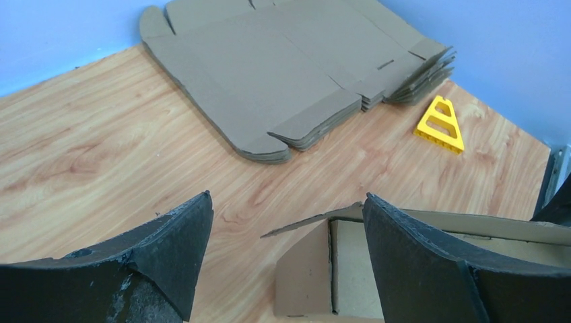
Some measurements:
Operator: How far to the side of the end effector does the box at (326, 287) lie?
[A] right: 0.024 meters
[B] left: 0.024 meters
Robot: A
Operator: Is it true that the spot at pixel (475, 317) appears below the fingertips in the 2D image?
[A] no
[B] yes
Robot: B
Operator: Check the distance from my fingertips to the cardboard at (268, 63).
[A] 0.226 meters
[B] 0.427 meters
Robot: B
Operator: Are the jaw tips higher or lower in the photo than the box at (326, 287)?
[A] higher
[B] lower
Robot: A
